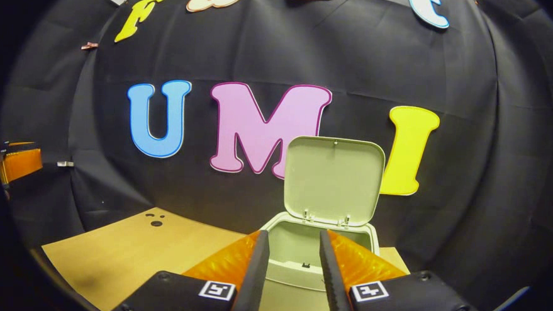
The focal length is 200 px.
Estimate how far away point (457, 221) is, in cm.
52.3
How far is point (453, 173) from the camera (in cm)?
50.6
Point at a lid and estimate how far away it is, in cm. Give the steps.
Pixel: (335, 166)
Edges: (285, 174), (380, 186)
Apparent size = sqrt((380 - 285)^2 + (186 - 174)^2) = 96 px
Physical size ≈ 19.7 cm
Distance = focal length * physical size / apparent size = 200 * 19.7 / 96 = 41.0 cm
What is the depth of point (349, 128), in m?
0.531
